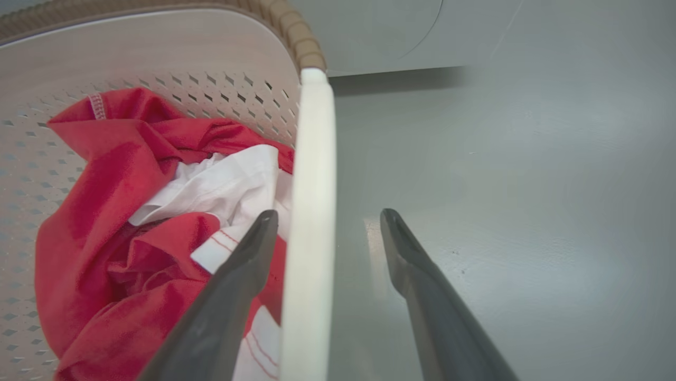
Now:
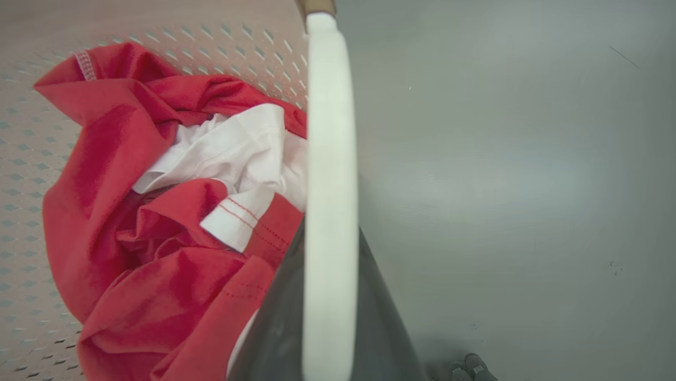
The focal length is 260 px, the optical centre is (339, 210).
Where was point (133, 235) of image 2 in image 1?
[123, 266]
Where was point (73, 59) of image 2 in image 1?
[86, 100]
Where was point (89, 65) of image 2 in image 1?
[101, 106]
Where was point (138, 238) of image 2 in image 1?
[128, 269]
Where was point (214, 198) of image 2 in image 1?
[206, 231]
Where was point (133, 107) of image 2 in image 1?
[138, 144]
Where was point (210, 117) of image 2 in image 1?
[209, 156]
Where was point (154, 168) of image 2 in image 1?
[151, 201]
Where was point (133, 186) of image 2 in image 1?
[129, 218]
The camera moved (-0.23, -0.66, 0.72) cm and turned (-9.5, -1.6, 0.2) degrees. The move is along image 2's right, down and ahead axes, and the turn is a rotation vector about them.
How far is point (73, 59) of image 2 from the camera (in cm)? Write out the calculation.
Match in image 1: (86, 100)
Lens distortion: too large to triangulate
Depth ≈ 14.3 cm
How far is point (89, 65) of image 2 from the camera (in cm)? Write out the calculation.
Match in image 1: (101, 106)
Lens distortion: too large to triangulate
Depth ≈ 14.7 cm
